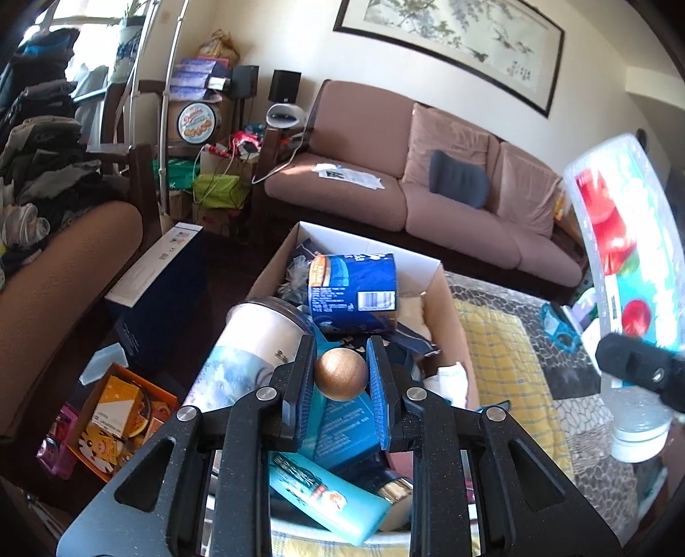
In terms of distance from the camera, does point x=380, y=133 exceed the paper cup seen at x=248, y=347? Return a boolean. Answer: true
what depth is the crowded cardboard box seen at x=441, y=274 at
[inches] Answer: approx. 15.9 in
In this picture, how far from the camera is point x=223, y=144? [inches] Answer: approx. 46.3 in
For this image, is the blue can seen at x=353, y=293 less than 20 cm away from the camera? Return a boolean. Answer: false
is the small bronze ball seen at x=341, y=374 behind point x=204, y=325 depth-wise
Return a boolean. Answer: false
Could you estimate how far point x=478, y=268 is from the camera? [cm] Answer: approx. 111.5 cm
